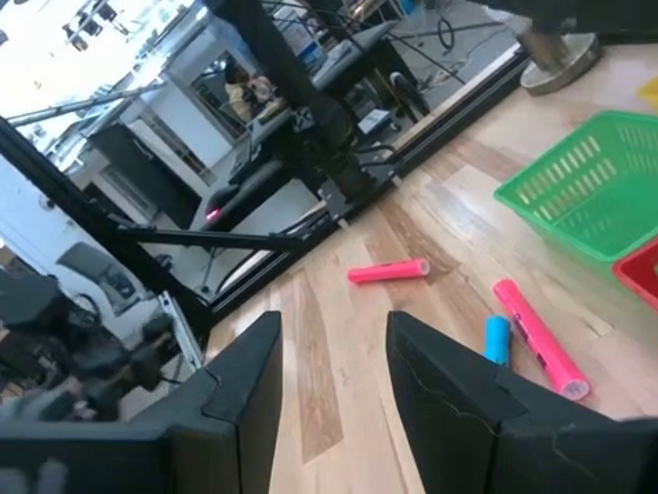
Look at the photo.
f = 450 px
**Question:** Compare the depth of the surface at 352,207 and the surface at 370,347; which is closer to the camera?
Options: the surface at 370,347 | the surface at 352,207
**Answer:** the surface at 370,347

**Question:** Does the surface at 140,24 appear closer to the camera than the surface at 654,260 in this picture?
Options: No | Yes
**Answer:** No

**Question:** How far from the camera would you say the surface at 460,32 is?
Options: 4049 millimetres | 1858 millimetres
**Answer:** 4049 millimetres

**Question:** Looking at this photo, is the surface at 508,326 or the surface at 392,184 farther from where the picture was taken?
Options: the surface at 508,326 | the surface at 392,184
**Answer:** the surface at 392,184

